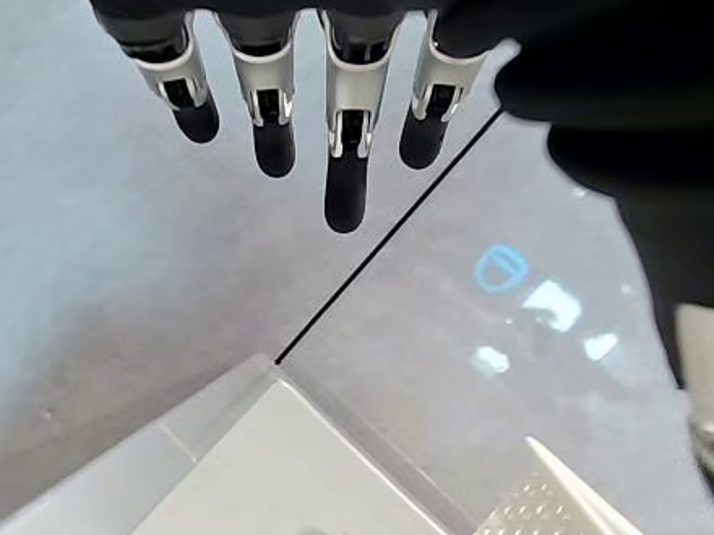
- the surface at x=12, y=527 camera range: 17.7 cm.
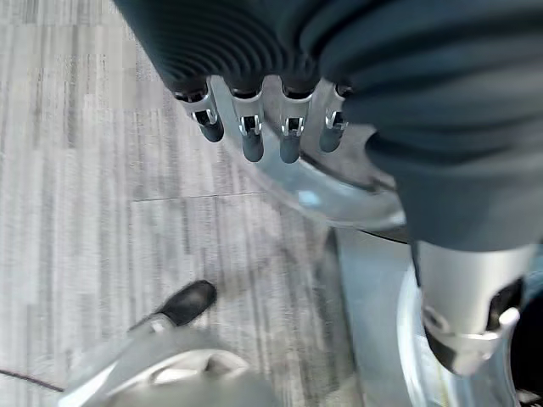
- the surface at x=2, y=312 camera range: 52.0 cm.
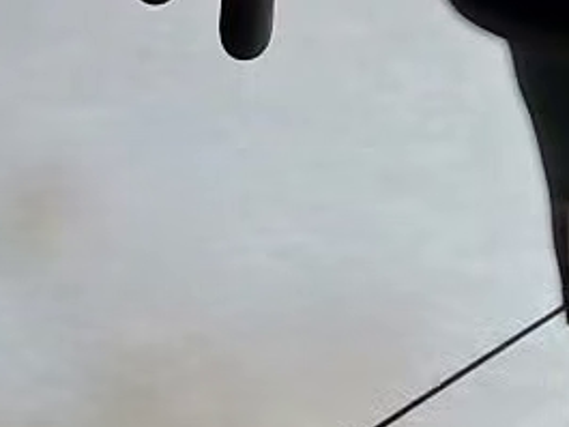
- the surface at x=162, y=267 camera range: 69.0 cm.
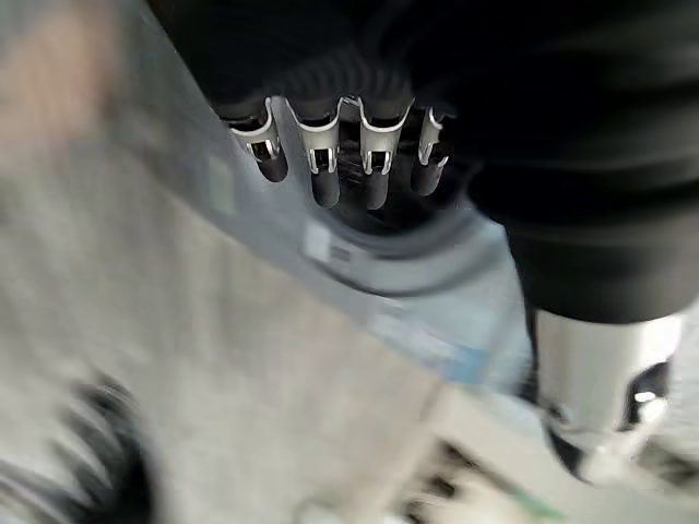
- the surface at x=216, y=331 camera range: 99.9 cm.
